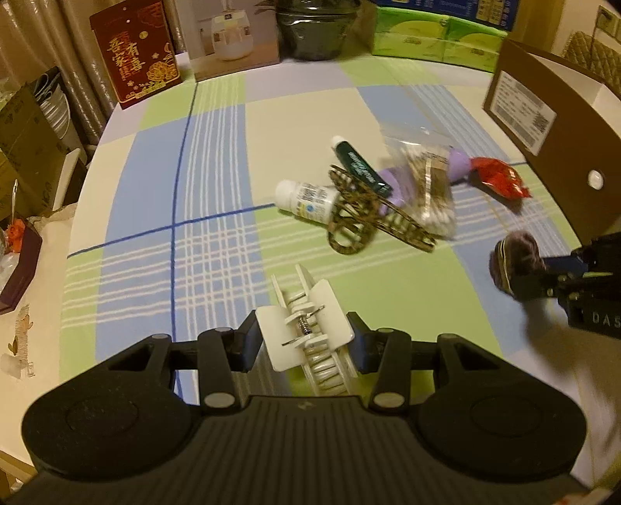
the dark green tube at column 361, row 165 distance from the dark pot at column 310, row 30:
245 millimeters
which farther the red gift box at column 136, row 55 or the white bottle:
the red gift box
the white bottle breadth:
25 millimeters
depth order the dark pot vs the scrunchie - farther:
the dark pot
